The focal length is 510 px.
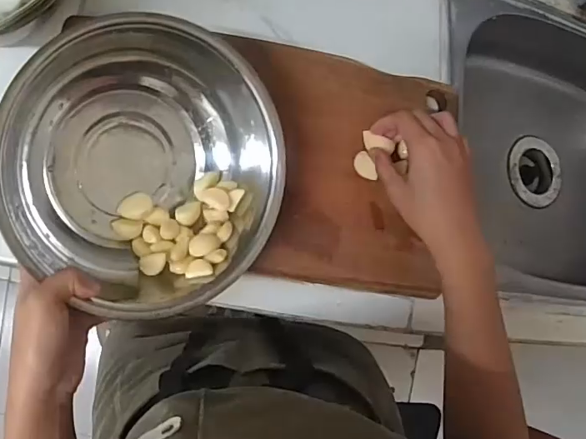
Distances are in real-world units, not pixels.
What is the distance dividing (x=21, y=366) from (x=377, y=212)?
34.2cm

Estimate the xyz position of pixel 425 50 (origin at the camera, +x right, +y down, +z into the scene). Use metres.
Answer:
(0.158, -0.191, 0.552)

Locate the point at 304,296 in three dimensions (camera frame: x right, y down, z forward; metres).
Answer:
(0.011, 0.073, 0.483)

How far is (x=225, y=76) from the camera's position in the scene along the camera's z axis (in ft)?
1.267

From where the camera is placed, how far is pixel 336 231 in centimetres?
48.1

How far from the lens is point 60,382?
30.8 cm

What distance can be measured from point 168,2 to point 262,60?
122 mm

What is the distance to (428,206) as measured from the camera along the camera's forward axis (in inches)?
15.76

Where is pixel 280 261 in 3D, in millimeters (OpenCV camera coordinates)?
(-12, 39, 475)

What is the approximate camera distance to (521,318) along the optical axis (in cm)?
54.3

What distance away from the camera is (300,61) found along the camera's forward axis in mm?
495

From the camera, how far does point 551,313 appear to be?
552mm

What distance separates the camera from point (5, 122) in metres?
0.291

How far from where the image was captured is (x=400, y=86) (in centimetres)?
52.4
